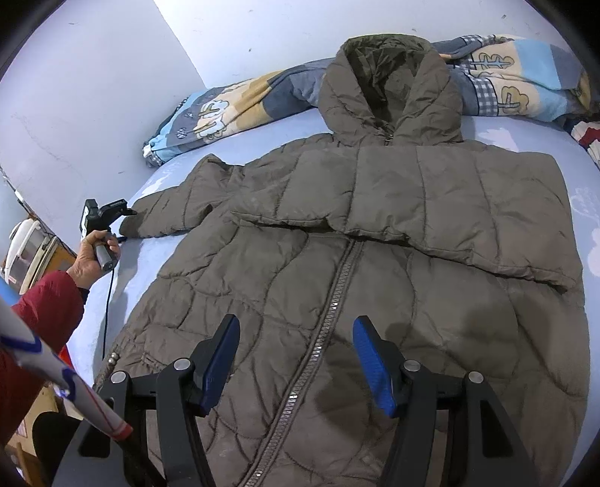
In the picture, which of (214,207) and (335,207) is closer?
(335,207)

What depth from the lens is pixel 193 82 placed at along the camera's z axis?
0.953 meters

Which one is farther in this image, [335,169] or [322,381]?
[335,169]

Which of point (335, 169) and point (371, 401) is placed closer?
point (371, 401)

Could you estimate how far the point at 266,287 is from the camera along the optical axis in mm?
206

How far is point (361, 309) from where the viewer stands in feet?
0.544

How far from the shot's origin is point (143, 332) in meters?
0.224

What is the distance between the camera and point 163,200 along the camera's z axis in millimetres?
480

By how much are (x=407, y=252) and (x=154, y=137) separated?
1.005 metres

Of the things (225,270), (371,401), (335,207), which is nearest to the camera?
(371,401)

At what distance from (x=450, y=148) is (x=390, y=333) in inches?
9.26

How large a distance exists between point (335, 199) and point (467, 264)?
0.438ft

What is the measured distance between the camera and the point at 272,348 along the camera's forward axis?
0.553ft

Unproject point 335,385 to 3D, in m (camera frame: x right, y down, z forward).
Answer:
(0.025, 0.098, 0.136)

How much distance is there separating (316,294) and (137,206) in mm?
601

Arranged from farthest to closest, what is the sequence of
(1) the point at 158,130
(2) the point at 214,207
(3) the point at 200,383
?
(1) the point at 158,130 > (2) the point at 214,207 > (3) the point at 200,383

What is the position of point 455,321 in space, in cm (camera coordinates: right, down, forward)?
(11.3, 5.4, 13.2)

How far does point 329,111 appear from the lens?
35.5 cm

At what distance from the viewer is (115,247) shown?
367 mm

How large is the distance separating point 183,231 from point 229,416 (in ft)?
1.089

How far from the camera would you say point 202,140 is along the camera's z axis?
69.6 cm

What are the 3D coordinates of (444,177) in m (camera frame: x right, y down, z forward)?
(0.150, -0.071, 0.200)
